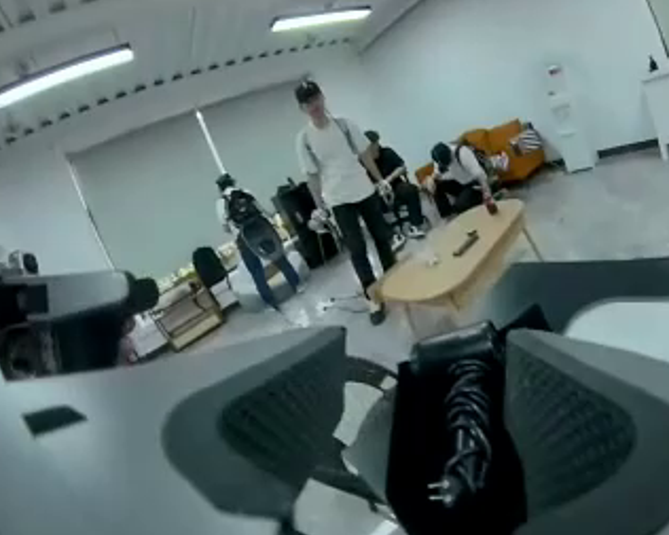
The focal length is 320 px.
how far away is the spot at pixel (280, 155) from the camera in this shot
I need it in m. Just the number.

4.55

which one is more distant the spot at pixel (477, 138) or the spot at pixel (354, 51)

spot at pixel (354, 51)

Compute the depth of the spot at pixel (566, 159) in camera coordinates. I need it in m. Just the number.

2.64

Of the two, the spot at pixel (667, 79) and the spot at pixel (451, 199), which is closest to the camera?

spot at pixel (667, 79)

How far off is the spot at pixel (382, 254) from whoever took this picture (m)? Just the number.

2.62

